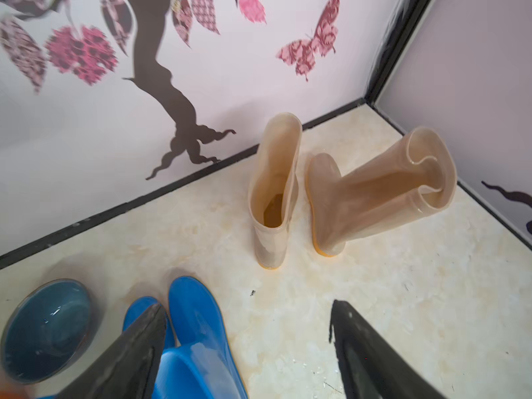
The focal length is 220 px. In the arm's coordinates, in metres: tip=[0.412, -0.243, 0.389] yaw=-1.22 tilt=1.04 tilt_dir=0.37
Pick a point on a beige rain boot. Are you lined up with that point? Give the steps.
Beige rain boot: pixel (392, 202)
Spot straight below the gripper: (250, 339)
Offset right in the image ≈ 0.187 m
Offset up in the image ≈ 0.135 m
Image right, in the arm's axes = (cos(yaw), sin(yaw)) = (cos(-1.22), sin(-1.22)) = (0.344, -0.939)
Image up, in the arm's axes = (-sin(yaw), cos(yaw)) = (0.939, 0.344)
Move = offset right · image right + offset up · image up = 0.187 · (0.344, -0.939) + 0.135 · (0.939, 0.344) = (0.191, -0.129) m
Target = tip + move = (0.412, -0.243) + (0.191, -0.129) = (0.603, -0.372) m
Length of the move = √(0.191² + (-0.129)²) = 0.230 m
Lined up (within 0.02 m)? 0.230 ≥ 0.02, so no
